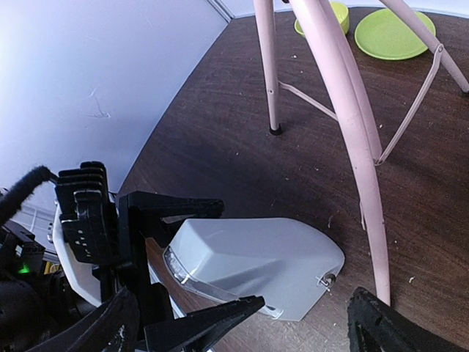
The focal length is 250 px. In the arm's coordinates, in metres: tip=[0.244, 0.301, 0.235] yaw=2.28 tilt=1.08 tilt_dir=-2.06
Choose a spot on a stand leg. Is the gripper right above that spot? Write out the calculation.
Stand leg: at (259, 9)
Going straight down, the gripper lands at: (350, 300)
Offset right in the image ≈ 0.038 m, ignoring height (the point only appears left of the landing spot because of the viewpoint)
Offset up in the image ≈ 0.165 m
Image right, in the arm's axes = (cos(yaw), sin(yaw)) = (cos(2.28), sin(2.28)) = (-0.651, 0.759)
Image up, in the arm's axes = (-sin(yaw), cos(yaw)) = (-0.759, -0.651)
Move = offset right × image right + offset up × image up = 0.038 × (-0.651, 0.759) + 0.165 × (-0.759, -0.651) = (-0.150, -0.079) m
Goal = tip + move = (0.244, 0.301) + (-0.150, -0.079) = (0.094, 0.222) m
Length of the move = √((-0.150)² + (-0.079)²) = 0.170 m
Lined up (within 0.02 m)? 0.170 ≥ 0.02, so no
